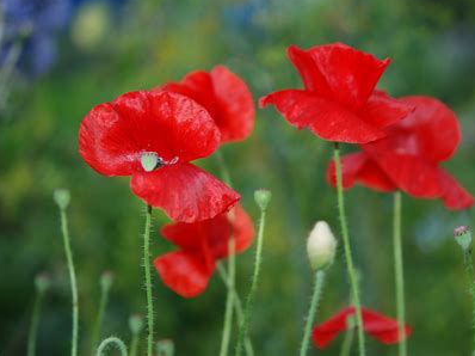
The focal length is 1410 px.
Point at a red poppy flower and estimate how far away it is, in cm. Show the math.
Pixel: (158, 152)
Opposite edges: (96, 106), (232, 206)
Size in the image = sqrt((232 - 96)**2 + (206 - 106)**2) = 169 px
Physical size ~ 7.2 cm
Distance from the camera = focal length * physical size / size in the image = 1410 * 7.2 / 169 = 60.1 cm
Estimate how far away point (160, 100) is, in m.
0.602
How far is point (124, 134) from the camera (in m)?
0.609
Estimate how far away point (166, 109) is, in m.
0.604
